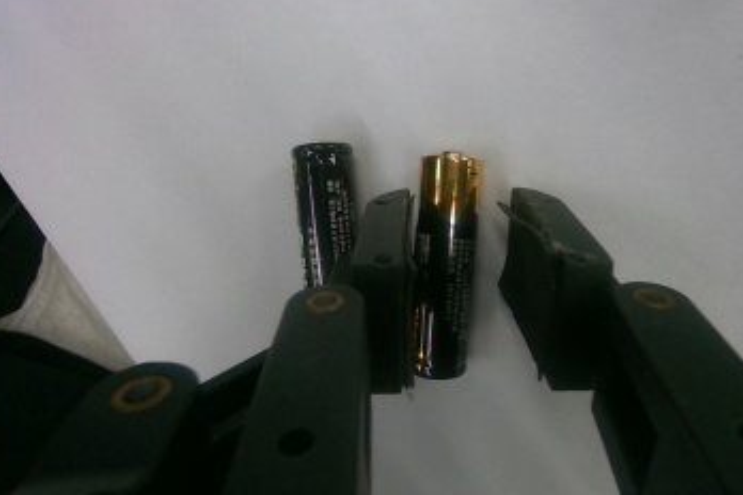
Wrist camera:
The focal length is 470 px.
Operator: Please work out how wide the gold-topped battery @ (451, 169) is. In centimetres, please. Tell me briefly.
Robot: Best guess: 1.2 centimetres.
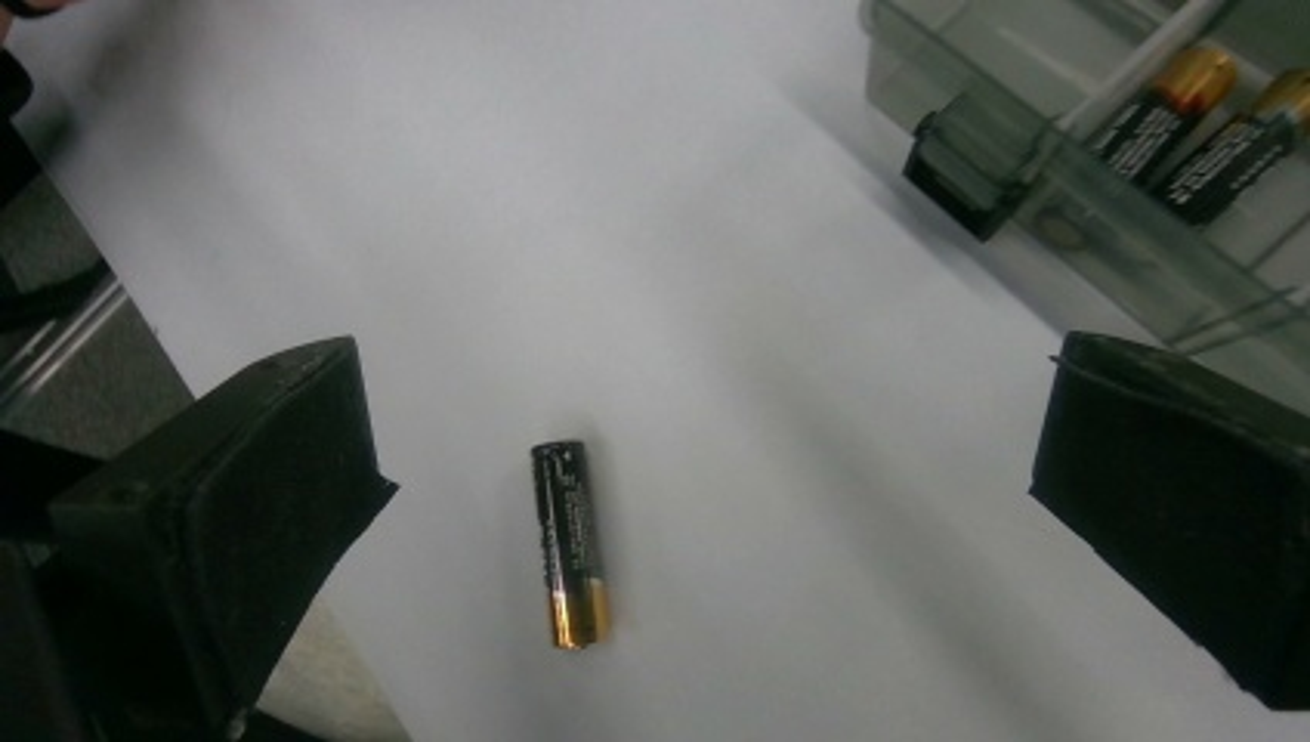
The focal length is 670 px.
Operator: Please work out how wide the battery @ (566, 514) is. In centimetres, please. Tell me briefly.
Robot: Best guess: 1.2 centimetres.
